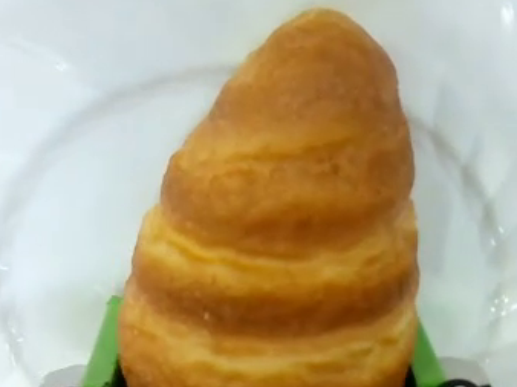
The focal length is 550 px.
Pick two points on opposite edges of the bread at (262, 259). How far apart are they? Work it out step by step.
Physical span ≈ 5.6 cm
Endpoints: (132, 259), (416, 259)
Span in pixels = 416 - 132 = 284 px
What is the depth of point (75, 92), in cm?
11.8
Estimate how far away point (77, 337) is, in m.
0.15
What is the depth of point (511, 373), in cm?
14.3
